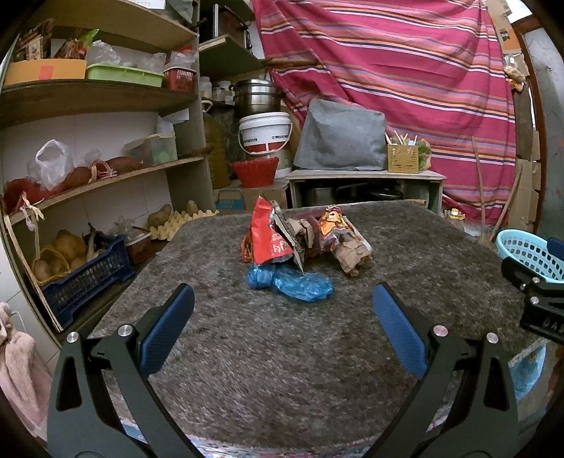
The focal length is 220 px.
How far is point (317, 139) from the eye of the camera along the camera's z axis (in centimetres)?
105.6

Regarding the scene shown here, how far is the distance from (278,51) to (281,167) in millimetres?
831

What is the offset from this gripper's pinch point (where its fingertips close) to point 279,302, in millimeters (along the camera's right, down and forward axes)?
(-4, 73, 157)

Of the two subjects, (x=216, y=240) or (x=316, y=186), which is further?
(x=316, y=186)

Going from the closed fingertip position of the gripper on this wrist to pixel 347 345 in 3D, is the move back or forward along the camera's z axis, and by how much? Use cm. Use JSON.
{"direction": "forward", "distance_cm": 7.0}

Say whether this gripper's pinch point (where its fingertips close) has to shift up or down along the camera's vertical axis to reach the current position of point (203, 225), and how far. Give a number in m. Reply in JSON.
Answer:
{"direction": "up", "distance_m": 0.033}

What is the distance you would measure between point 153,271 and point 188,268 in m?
0.081

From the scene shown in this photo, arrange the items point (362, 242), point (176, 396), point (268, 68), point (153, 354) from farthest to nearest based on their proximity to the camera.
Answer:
point (268, 68) → point (362, 242) → point (176, 396) → point (153, 354)

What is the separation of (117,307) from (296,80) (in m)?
1.437

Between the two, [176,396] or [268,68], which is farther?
[268,68]

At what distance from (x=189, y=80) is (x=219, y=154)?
16.96 inches

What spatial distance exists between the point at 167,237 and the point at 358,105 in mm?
1230

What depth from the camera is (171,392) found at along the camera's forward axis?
15.1cm

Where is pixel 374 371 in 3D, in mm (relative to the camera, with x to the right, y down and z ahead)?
(89, 141, 160)

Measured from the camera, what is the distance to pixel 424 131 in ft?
3.463

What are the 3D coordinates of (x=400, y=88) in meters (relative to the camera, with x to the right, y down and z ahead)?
(0.724, -0.834, 0.996)

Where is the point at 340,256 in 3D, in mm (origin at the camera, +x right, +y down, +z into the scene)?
(87, 48, 315)

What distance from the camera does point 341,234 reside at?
0.312 meters

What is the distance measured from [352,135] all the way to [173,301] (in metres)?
1.040

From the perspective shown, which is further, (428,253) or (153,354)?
(428,253)

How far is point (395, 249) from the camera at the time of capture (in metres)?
0.372

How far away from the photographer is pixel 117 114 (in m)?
0.624

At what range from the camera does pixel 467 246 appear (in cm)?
32.2

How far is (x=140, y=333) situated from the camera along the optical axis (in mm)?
63

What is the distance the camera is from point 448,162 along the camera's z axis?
1083mm

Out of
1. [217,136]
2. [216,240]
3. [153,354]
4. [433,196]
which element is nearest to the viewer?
[153,354]

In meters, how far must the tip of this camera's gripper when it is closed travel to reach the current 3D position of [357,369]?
0.135
